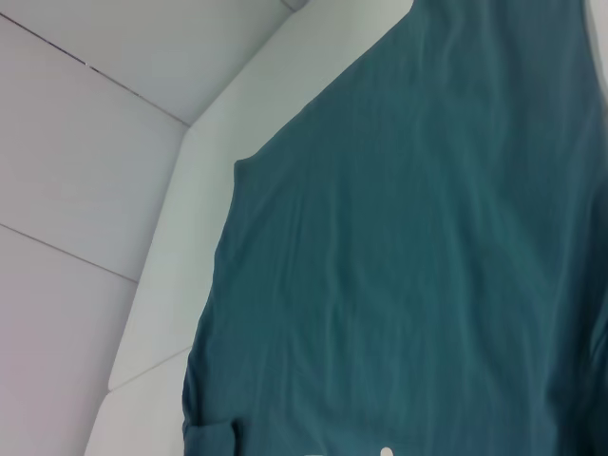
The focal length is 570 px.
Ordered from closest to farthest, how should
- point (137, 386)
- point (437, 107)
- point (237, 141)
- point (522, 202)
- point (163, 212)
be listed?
point (522, 202), point (437, 107), point (137, 386), point (237, 141), point (163, 212)

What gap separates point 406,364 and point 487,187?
0.452 ft

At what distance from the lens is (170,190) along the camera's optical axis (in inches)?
47.06

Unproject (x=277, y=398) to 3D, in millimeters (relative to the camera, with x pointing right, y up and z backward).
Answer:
(-28, -149, -513)

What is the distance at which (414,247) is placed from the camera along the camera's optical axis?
450 millimetres

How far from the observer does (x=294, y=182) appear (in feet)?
2.257

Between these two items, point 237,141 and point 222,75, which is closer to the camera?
point 237,141

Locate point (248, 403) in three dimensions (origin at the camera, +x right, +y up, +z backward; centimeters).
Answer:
(-5.8, -16.4, -55.1)

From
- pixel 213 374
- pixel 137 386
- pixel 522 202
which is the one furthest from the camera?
pixel 137 386

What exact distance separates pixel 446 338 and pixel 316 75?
51.9cm

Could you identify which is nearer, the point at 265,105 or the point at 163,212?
the point at 265,105

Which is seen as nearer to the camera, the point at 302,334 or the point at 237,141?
the point at 302,334

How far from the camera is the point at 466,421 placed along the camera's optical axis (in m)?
0.339

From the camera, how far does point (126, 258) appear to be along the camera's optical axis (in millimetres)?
1099

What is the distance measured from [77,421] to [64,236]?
0.322m

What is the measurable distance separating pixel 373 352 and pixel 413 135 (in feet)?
0.672

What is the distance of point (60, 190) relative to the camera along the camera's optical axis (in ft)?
3.496

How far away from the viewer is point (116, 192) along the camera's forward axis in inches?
44.68

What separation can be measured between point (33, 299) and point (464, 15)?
0.806 metres

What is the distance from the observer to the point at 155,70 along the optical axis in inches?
45.87

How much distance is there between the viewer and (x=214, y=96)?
1.213 metres

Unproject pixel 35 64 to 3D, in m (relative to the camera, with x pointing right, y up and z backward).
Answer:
(-0.527, 0.323, -1.120)

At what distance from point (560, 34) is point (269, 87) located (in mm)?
597
